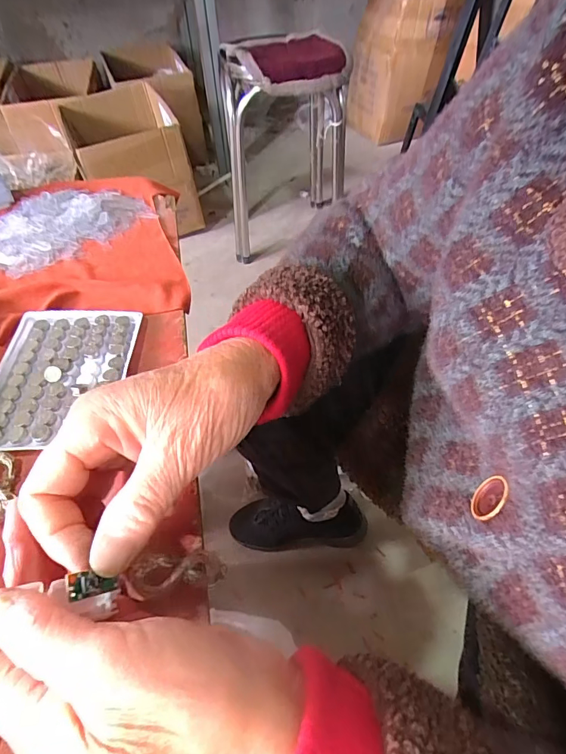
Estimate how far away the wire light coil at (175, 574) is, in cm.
21.9
